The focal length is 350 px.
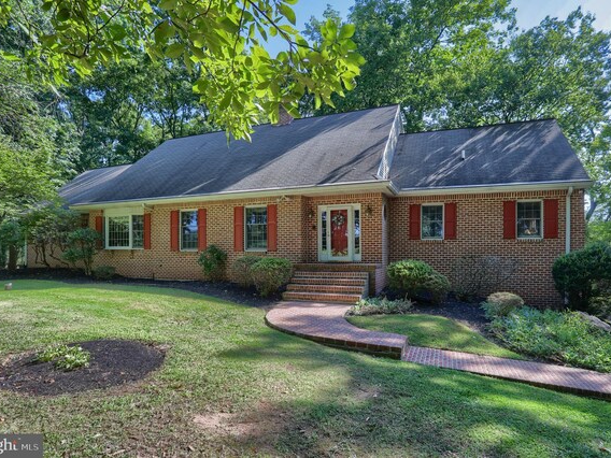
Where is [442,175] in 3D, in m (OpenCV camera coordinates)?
(4.51, -1.75, 11.23)

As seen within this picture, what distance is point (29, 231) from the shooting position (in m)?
13.3

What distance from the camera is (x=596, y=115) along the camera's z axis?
19.3 metres

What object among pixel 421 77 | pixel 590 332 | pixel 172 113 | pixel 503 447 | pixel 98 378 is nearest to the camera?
pixel 503 447

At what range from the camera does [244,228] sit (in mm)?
11509

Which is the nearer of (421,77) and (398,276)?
(398,276)

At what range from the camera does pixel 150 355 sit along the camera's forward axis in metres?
4.29

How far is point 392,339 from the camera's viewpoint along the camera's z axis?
5.72 metres

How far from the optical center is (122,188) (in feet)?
46.1

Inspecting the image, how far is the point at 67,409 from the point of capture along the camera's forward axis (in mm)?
2843

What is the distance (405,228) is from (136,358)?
9.01 meters

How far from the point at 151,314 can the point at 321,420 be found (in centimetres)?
482

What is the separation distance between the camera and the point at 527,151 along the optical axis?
37.4 ft

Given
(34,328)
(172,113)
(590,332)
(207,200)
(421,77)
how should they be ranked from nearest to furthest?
(34,328)
(590,332)
(207,200)
(421,77)
(172,113)

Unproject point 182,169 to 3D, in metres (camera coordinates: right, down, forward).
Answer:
(-4.99, -2.42, 14.13)

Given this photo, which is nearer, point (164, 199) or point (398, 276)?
point (398, 276)

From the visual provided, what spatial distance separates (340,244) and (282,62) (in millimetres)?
8451

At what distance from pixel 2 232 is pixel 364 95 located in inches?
744

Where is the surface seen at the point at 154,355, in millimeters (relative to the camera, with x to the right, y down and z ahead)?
(-1867, 1565, 4316)

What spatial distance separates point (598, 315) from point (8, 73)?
15617mm

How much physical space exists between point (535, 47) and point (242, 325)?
22.1 meters

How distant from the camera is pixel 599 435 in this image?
10.3 feet

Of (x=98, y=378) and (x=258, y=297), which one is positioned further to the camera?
(x=258, y=297)
